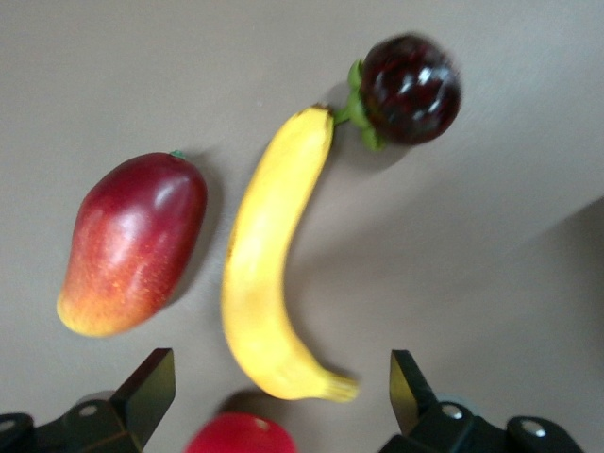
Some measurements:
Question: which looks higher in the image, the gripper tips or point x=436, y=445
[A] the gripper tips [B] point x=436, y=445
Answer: A

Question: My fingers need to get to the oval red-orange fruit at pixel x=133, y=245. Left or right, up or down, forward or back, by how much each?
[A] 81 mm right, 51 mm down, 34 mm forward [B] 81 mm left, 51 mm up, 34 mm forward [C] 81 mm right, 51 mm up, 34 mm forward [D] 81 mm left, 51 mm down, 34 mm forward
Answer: B

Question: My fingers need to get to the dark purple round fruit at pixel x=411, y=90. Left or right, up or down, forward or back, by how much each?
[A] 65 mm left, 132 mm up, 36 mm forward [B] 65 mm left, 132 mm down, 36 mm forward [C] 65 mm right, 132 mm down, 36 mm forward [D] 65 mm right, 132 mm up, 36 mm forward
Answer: D

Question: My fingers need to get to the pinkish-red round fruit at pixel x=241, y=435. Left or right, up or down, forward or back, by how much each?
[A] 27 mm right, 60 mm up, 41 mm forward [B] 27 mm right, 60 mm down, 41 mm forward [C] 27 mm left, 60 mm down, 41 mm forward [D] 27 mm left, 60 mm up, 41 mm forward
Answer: C

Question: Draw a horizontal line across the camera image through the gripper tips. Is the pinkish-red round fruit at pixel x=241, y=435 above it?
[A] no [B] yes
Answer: A

